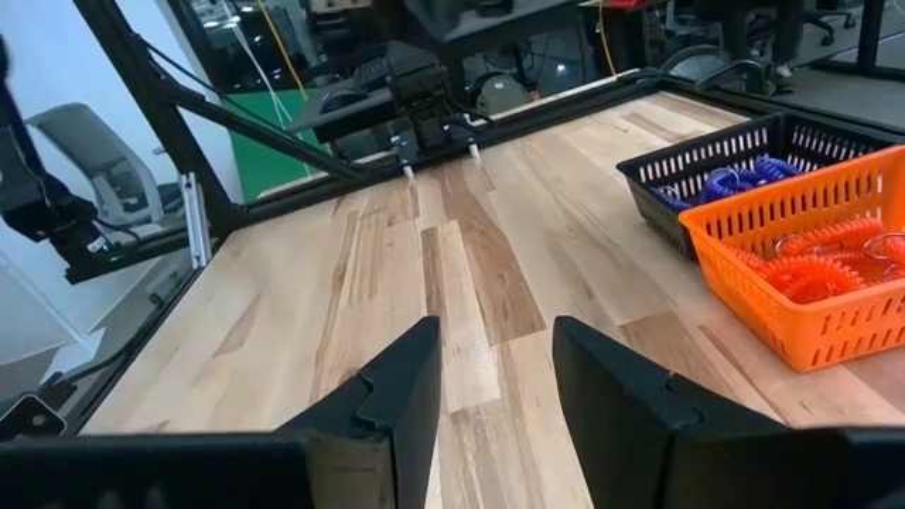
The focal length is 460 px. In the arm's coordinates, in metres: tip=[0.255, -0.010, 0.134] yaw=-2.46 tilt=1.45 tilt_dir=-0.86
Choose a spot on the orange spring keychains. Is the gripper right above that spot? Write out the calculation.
Orange spring keychains: at (820, 269)
Going straight down, the gripper lands: below the image
Gap right in the image ≈ 0.167 m
Gap up in the image ≈ 0.138 m
Image right, in the arm's axes = (cos(yaw), sin(yaw)) = (cos(-2.46), sin(-2.46)) = (-0.777, -0.630)
Image up, in the arm's axes = (-sin(yaw), cos(yaw)) = (0.630, -0.777)
Move = gap right × image right + gap up × image up = 0.167 × (-0.777, -0.630) + 0.138 × (0.630, -0.777) = (-0.043, -0.212) m
New position = tip + move = (0.255, -0.010) + (-0.043, -0.212) = (0.212, -0.222) m
Distance to move = √((-0.043)² + (-0.212)²) = 0.216 m
Lined up (within 0.02 m)? 0.216 ≥ 0.02, so no
